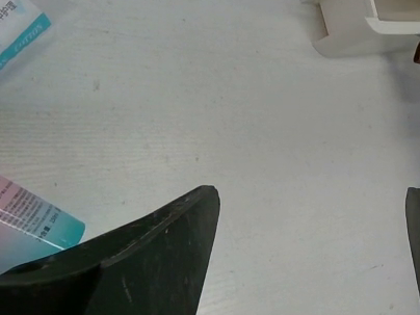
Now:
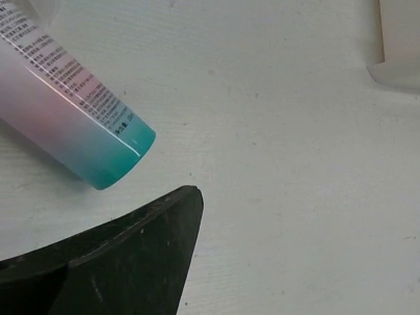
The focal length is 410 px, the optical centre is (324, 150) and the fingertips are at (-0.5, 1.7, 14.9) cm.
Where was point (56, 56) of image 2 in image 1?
out of view
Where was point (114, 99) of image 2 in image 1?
[37, 202]
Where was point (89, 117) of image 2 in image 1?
[12, 226]
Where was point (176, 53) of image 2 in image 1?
[106, 134]
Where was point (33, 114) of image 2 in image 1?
out of view
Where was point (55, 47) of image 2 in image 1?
out of view
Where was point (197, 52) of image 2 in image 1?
[129, 129]
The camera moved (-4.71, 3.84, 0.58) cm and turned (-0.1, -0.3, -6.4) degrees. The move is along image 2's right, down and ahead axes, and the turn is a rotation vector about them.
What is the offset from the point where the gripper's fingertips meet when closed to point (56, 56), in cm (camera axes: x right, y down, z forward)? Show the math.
Match in image 1: out of view, so can't triangulate
Estimated depth ≈ 19.6 cm
Right of the camera ≈ -13.0 cm
Down from the camera ≈ -4.6 cm
From the fingertips = (right, down, depth) - fingertips = (-13.0, -4.6, 19.6) - (-0.5, 1.7, 14.9) = (-12.5, -6.3, 4.7) cm
Would closing now pinch that exact spot? no
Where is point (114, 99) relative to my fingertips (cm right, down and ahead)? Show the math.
Match in image 1: (37, 202)
Lens distortion: small
With the camera's turn undone = (37, 202) rotated by (0.1, 0.3, 6.4) degrees = (36, 169)
Parallax in x = 36 - 114 = -78 px
Pixels from centre = 36 - 324 = -288 px
Depth = (focal length × move right - pixels from centre × move ahead) / parallax = (410 × (-4.71) - (-288) × 0.58) / (-78) = (-1931.1 - (-167.04)) / (-78) = -1764.06 / (-78) = 22.6 cm
Right of the camera ≈ -11.7 cm
Down from the camera ≈ -2.9 cm
From the fingertips = (right, down, depth) - fingertips = (-11.7, -2.9, 22.6) - (-0.5, 1.7, 14.9) = (-11.2, -4.6, 7.7) cm
Would closing now pinch that exact spot? no
